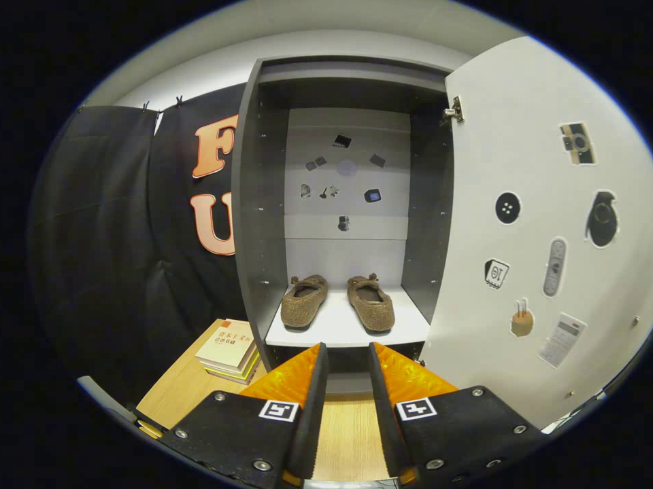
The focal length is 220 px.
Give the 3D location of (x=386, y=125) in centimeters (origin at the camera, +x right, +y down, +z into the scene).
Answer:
(16.6, -40.3, 54.7)

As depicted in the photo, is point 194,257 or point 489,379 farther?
point 194,257

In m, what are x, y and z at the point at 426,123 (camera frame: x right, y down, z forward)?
(0.220, -0.322, 0.401)

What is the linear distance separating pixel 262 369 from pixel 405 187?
801 millimetres

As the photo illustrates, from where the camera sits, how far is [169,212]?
0.828 metres

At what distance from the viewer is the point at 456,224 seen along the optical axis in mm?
297

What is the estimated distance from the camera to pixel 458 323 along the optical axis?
0.267 metres

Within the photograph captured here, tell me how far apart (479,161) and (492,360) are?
0.942 feet

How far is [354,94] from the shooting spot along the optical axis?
39.5cm

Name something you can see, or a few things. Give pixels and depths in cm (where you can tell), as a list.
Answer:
- cabinet shelf [339, 330]: 41.0 cm
- wooden floor [349, 434]

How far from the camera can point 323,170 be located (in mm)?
589

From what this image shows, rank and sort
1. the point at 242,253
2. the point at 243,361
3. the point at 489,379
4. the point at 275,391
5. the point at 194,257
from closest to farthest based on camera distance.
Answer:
the point at 275,391, the point at 489,379, the point at 242,253, the point at 243,361, the point at 194,257

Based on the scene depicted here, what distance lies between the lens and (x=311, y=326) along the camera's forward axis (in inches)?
16.82

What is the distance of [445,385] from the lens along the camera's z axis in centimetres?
7.5

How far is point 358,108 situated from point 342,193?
304 mm

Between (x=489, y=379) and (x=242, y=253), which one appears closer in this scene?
(x=489, y=379)

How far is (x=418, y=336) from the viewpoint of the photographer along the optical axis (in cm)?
37.1

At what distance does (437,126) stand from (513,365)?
470mm
